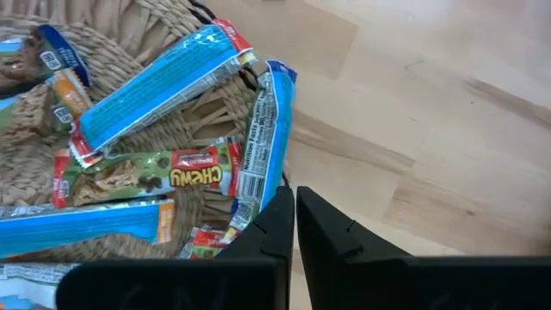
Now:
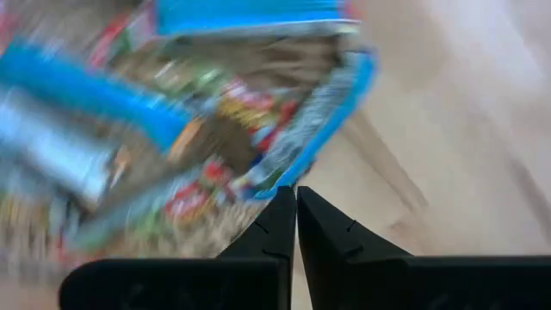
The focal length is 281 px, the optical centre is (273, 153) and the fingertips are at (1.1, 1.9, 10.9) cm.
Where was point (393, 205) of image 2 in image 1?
[383, 180]
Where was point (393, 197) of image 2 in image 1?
[380, 173]
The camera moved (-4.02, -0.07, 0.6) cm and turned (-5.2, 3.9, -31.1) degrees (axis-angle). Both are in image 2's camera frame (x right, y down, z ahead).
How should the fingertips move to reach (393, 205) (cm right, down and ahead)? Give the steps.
Same point in image 1: (383, 180)
Lens distortion: small
Without the rotation = (383, 180) rotated by (5.2, -3.9, 31.1) degrees = (339, 201)
Parallax in x = 339 - 393 = -54 px
Pixels from centre = 339 - 273 = 66 px
Depth = (focal length · move right - pixels from centre · move ahead) / parallax = (281 · (-4.02) - 66 · 0.6) / (-54) = (-1129.62 - 39.6) / (-54) = -1169.22 / (-54) = 21.7 cm
Right of the camera ≈ 9.4 cm
Down from the camera ≈ 4.1 cm
From the fingertips = (right, down, depth) - fingertips = (9.4, 4.1, 21.7) - (1.1, 1.9, 10.9) = (8.3, 2.2, 10.8) cm
Between the fingers? no
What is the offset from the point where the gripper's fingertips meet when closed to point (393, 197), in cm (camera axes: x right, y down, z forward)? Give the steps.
Same point in image 1: (380, 173)
Lens distortion: small
Without the rotation = (380, 173) rotated by (5.2, -3.9, 31.1) degrees = (340, 194)
Parallax in x = 340 - 393 = -53 px
Pixels from centre = 340 - 273 = 67 px
Depth = (focal length · move right - pixels from centre · move ahead) / parallax = (281 · (-4.02) - 67 · 0.6) / (-53) = (-1129.62 - 40.2) / (-53) = -1169.82 / (-53) = 22.1 cm
Right of the camera = (x - centre x) · depth / focal length = (393 - 273) · 22.1 / 281 = 9.4 cm
Down from the camera = (y - centre y) · depth / focal length = (197 - 153) · 22.1 / 281 = 3.5 cm
From the fingertips = (right, down, depth) - fingertips = (9.4, 3.5, 22.1) - (1.1, 1.9, 10.9) = (8.3, 1.6, 11.2) cm
Between the fingers? no
